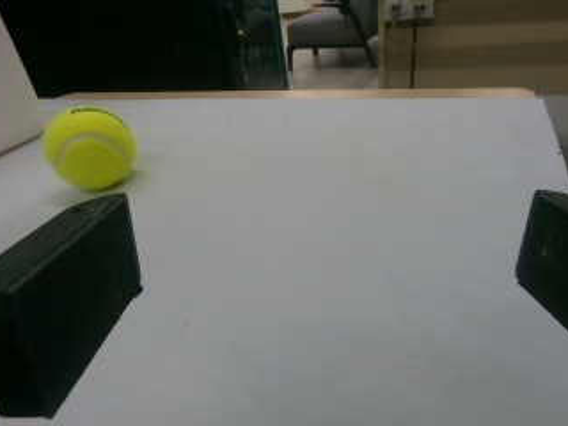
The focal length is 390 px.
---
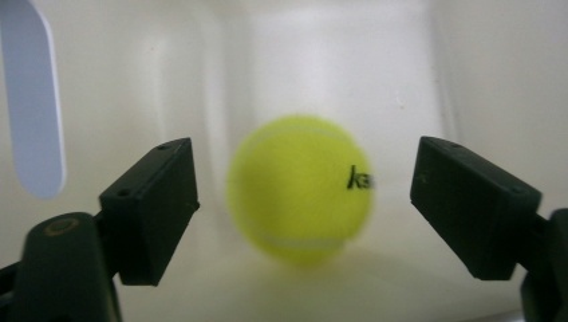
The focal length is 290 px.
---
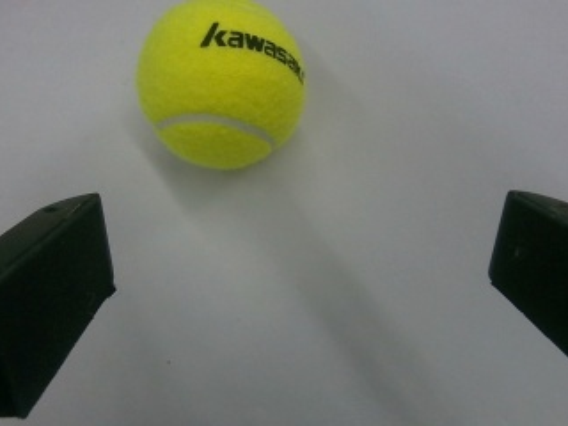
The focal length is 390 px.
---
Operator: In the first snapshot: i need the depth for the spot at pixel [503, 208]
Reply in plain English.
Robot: The camera is separated from the spot at pixel [503, 208] by 22.6 cm.
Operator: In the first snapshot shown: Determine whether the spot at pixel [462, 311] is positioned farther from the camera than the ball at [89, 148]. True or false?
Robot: false
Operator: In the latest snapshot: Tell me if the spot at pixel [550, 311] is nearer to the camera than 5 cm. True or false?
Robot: false
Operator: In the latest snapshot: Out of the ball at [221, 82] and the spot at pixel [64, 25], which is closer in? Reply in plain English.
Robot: The nearer to the camera, of the ball at [221, 82] and the spot at pixel [64, 25], is the ball at [221, 82].
